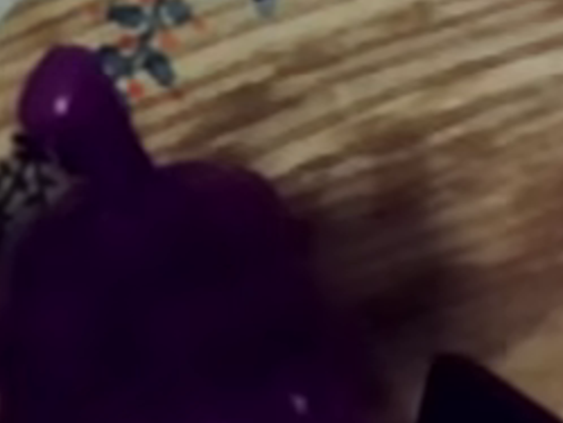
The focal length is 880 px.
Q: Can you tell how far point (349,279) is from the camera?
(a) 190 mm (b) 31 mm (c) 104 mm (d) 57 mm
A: a
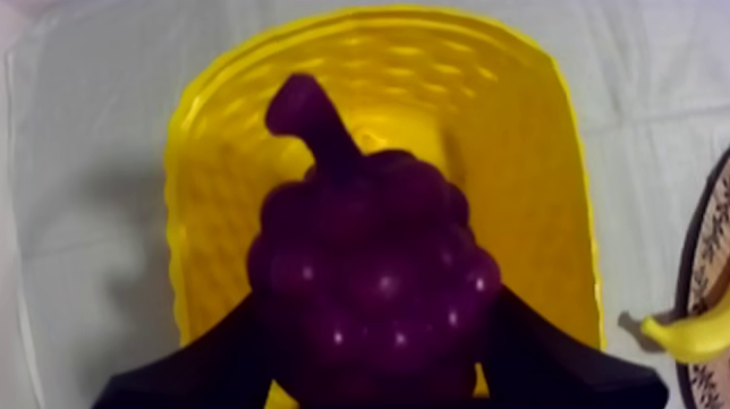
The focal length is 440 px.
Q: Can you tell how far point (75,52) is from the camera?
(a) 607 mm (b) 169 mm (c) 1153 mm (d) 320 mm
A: d
